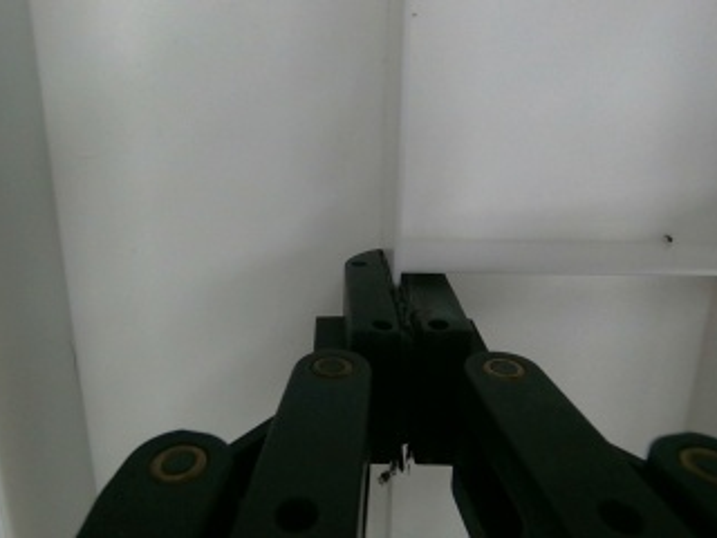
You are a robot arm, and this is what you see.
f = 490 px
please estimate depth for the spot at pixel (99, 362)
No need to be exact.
about 18 centimeters
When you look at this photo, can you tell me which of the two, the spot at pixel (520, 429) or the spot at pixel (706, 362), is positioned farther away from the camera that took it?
the spot at pixel (706, 362)
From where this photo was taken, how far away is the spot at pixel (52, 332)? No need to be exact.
about 16 centimeters
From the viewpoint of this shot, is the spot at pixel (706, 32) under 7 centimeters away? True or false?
false
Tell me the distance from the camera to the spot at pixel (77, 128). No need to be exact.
about 16 centimeters
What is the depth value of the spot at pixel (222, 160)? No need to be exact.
about 16 centimeters
